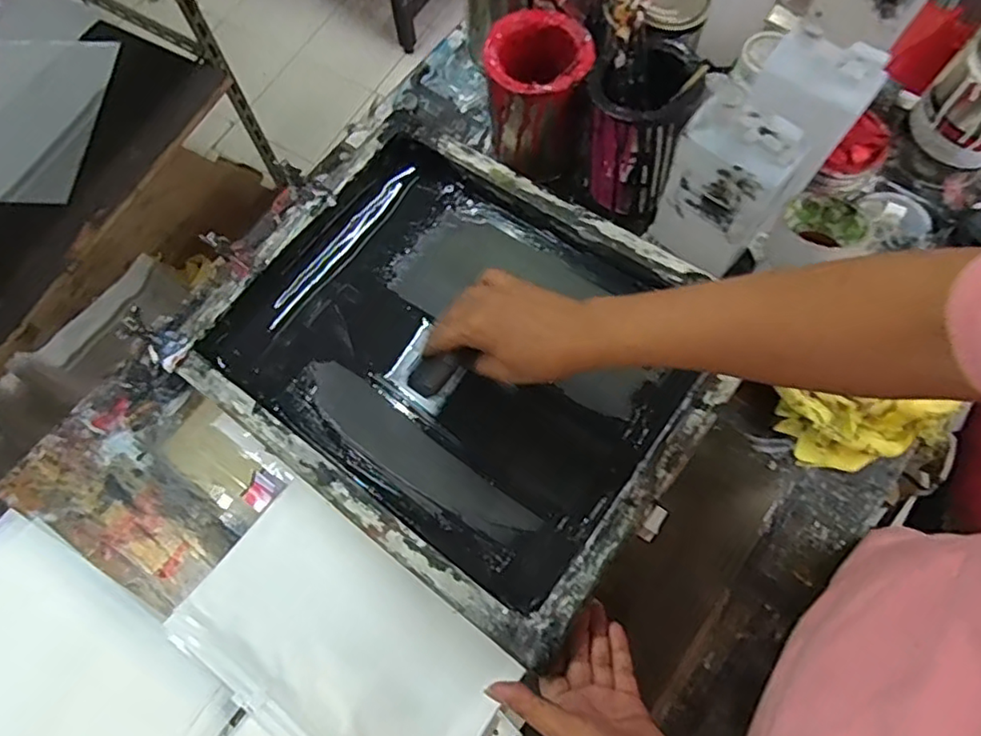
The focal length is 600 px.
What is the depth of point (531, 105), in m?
0.61
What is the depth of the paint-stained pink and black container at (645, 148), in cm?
63.6
